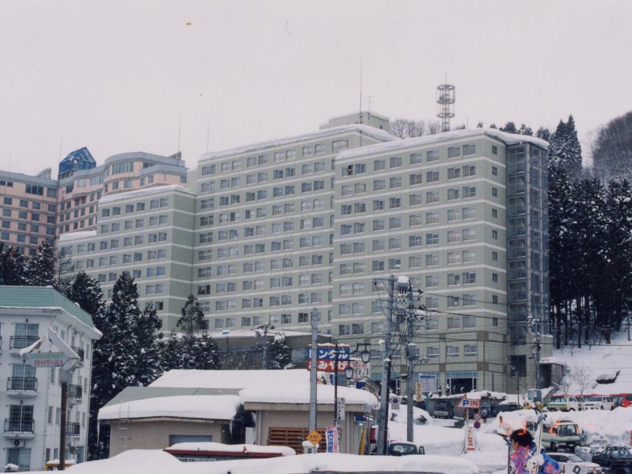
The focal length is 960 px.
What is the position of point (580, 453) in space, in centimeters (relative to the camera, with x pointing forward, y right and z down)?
(4811, 1327, 1086)

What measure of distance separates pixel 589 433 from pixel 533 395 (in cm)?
591

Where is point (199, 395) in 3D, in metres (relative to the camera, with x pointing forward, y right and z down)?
(38.63, -4.68, 6.38)

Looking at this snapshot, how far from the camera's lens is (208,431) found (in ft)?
117

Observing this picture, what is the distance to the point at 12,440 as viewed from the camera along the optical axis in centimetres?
5164

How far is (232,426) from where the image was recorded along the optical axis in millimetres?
36691

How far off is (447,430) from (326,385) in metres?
28.2

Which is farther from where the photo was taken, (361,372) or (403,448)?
(361,372)

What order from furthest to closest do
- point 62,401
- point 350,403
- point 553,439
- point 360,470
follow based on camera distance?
point 553,439 → point 350,403 → point 62,401 → point 360,470

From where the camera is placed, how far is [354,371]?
195 ft

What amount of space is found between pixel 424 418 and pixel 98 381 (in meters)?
25.3

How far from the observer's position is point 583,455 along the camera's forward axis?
156 ft

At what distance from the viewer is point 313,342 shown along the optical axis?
36.6m

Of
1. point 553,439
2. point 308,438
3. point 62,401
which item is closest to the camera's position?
point 62,401

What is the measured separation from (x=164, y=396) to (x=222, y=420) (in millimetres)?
6173

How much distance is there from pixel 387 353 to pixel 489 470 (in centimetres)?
687

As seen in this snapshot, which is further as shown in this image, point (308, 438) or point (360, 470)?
point (308, 438)

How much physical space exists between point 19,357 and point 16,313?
97.4 inches

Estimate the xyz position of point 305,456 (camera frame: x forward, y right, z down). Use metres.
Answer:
(18.70, -0.20, 4.28)

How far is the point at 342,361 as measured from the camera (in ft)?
188

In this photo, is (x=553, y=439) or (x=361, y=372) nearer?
(x=553, y=439)

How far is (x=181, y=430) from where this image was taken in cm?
3607

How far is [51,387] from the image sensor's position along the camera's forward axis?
53391 mm
